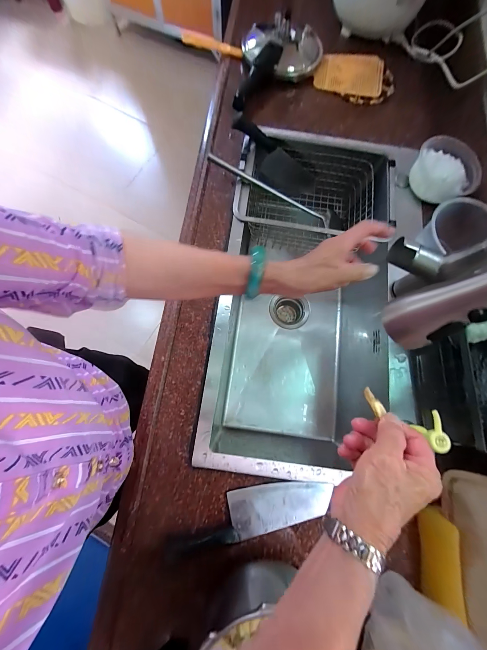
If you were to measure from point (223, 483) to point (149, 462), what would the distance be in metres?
0.124

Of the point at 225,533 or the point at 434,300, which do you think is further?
the point at 225,533

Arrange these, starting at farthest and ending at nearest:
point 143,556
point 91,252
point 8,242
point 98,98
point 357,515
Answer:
point 98,98, point 143,556, point 91,252, point 357,515, point 8,242

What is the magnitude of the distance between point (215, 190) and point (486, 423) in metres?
0.620

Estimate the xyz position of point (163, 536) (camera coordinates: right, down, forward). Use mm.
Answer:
(-122, 321, 380)

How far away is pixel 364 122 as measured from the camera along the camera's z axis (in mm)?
618

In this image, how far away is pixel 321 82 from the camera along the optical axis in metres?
0.622

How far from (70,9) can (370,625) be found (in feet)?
9.381

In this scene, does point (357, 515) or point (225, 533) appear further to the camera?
point (225, 533)

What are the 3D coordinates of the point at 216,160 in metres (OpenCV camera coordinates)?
(-0.054, -0.329, 0.502)

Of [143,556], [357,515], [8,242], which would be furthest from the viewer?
[143,556]

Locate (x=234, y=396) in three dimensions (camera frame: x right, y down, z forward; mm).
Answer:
(-23, 178, 621)

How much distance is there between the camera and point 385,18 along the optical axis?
2.006ft

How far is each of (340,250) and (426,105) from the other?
0.640 meters

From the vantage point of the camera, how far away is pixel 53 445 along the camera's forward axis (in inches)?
8.79

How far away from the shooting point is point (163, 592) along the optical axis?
367 mm

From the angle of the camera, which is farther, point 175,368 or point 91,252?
point 175,368

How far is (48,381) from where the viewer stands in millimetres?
207

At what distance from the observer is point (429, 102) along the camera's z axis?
600 millimetres

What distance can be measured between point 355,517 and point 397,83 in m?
0.899

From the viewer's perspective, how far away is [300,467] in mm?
409

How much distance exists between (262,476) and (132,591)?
0.794ft

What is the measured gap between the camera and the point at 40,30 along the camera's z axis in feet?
5.184
